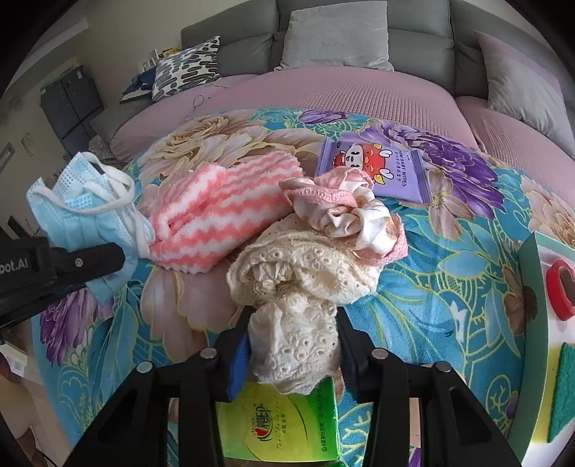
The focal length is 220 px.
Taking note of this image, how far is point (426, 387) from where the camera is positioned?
0.201 ft

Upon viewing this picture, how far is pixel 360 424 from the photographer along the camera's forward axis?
0.300 ft

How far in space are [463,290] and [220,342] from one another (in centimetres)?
15.4

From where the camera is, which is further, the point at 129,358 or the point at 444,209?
the point at 444,209

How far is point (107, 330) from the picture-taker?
0.474ft

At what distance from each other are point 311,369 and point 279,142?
0.818ft

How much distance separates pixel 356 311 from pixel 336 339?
42 mm

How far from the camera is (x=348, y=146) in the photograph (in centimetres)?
18.1

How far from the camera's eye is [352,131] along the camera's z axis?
24.2 cm

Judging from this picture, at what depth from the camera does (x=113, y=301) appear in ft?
0.528

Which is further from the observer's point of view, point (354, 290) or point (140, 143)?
point (140, 143)

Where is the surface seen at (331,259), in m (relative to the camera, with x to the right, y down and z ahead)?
(0.019, 0.003, 0.102)

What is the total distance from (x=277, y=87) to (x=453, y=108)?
0.430 metres

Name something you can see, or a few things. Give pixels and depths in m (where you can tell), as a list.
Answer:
- cream lace garment [298,287]
- floral bedspread [449,251]: 0.136 m

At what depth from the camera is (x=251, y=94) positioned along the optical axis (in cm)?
43.8

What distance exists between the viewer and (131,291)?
165mm

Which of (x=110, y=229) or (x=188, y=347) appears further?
(x=188, y=347)

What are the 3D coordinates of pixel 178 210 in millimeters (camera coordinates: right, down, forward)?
(-88, -34, 153)
